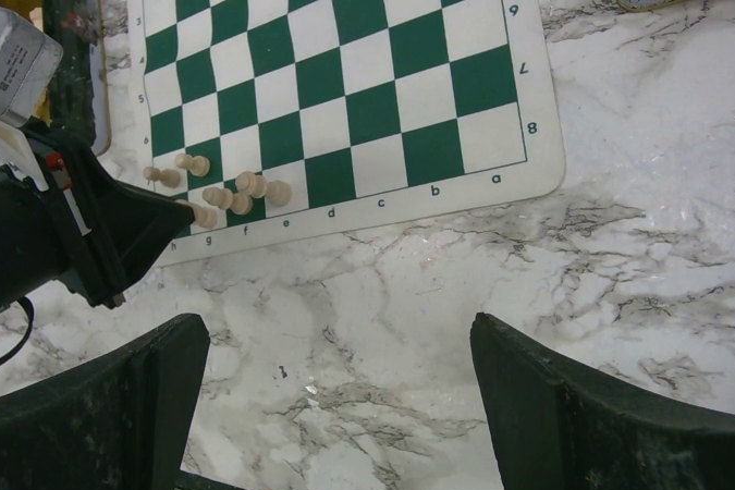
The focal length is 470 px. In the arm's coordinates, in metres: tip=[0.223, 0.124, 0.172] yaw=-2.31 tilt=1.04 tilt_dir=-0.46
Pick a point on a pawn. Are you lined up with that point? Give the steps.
Pawn: at (166, 176)
Where the gripper would land, going straight down: (455, 318)
Error right in the image ≈ -0.228 m
Error up in the image ≈ 0.116 m
Image right, in the arm's axes = (cos(yaw), sin(yaw)) = (cos(-2.31), sin(-2.31)) = (-0.674, -0.739)
Image up, in the arm's axes = (-sin(yaw), cos(yaw)) = (0.739, -0.674)
Move = error right * image right + error up * image up = -0.228 * (-0.674, -0.739) + 0.116 * (0.739, -0.674) = (0.239, 0.090) m
Target = tip + move = (0.223, 0.124) + (0.239, 0.090) = (0.462, 0.214) m
Distance to move = sqrt(0.239^2 + 0.090^2) = 0.255 m
Lined up (within 0.02 m)? 0.255 >= 0.02, so no
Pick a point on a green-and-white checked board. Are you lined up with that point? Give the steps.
Green-and-white checked board: at (378, 100)
Where the gripper would land, going straight down: (455, 318)
Error right in the image ≈ -0.046 m
Error up in the image ≈ 0.147 m
Image right, in the arm's axes = (cos(yaw), sin(yaw)) = (cos(-2.31), sin(-2.31)) = (-0.674, -0.739)
Image up, in the arm's axes = (-sin(yaw), cos(yaw)) = (0.739, -0.674)
Move = error right * image right + error up * image up = -0.046 * (-0.674, -0.739) + 0.147 * (0.739, -0.674) = (0.140, -0.065) m
Target = tip + move = (0.223, 0.124) + (0.140, -0.065) = (0.363, 0.059) m
Distance to move = sqrt(0.140^2 + (-0.065)^2) = 0.154 m
Lined up (within 0.02 m)? 0.154 >= 0.02, so no
